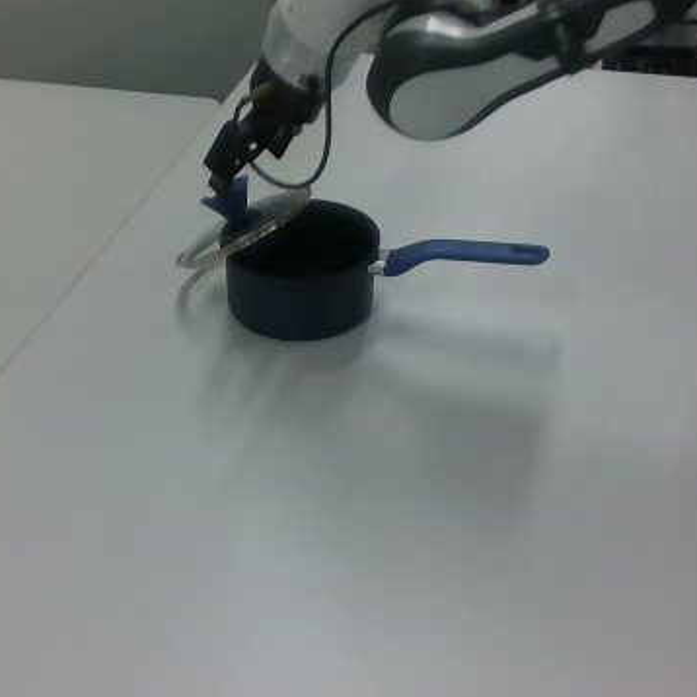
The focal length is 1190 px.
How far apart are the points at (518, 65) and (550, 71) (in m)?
0.026
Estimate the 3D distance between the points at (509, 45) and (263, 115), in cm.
27.7
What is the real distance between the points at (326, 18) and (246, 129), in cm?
15.0
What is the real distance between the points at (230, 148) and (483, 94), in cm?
27.2
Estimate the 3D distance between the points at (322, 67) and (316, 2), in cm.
6.6
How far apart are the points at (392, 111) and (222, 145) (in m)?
0.214
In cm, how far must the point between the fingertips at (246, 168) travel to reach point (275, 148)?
4.4
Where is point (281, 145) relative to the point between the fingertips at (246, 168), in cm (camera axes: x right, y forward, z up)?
3.7, 0.9, 2.6
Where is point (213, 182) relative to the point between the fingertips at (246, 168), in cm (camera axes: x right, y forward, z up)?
-3.5, -3.8, -2.0
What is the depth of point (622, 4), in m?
0.880
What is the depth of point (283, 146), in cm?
124.9
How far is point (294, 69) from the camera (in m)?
1.061
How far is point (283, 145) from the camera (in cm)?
124.8
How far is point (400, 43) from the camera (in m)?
0.955
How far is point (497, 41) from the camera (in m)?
0.916
